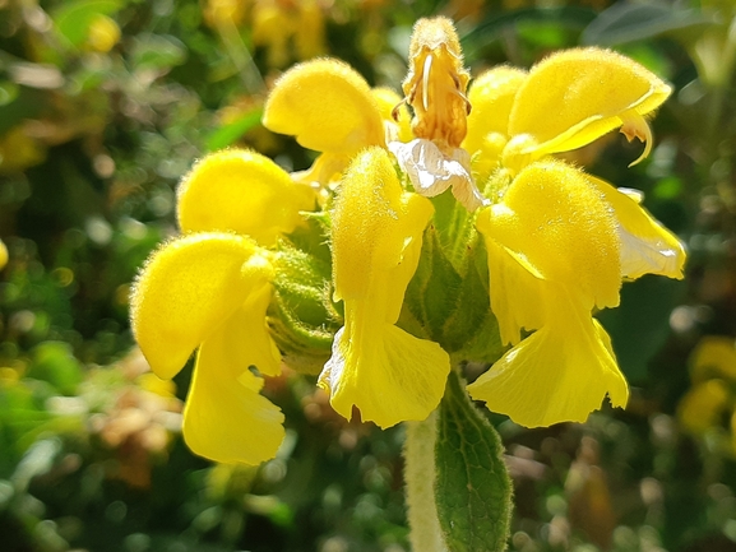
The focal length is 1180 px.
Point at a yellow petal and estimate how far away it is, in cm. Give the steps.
Pixel: (582, 98)
Endpoints: (509, 121), (655, 75)
Apparent span = √((655 − 509)² + (121 − 75)²) = 153 px
Physical span ≈ 1.7 cm
Distance from the camera = focal length × physical span / apparent span = 1180 × 1.7 / 153 = 13.1 cm
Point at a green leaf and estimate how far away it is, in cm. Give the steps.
Pixel: (470, 476)
Endpoints: (454, 371), (481, 551)
Apparent span = √((481 − 454)² + (551 − 371)²) = 182 px
Physical span ≈ 1.7 cm
Distance from the camera = focal length × physical span / apparent span = 1180 × 1.7 / 182 = 11.0 cm
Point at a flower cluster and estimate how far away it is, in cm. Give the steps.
Pixel: (407, 247)
Endpoints: (139, 343), (648, 152)
Apparent span = √((648 − 139)² + (343 − 152)²) = 544 px
Physical span ≈ 5.7 cm
Distance from the camera = focal length × physical span / apparent span = 1180 × 5.7 / 544 = 12.4 cm
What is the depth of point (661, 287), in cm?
17.5
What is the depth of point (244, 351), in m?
0.123
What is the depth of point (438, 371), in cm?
11.1
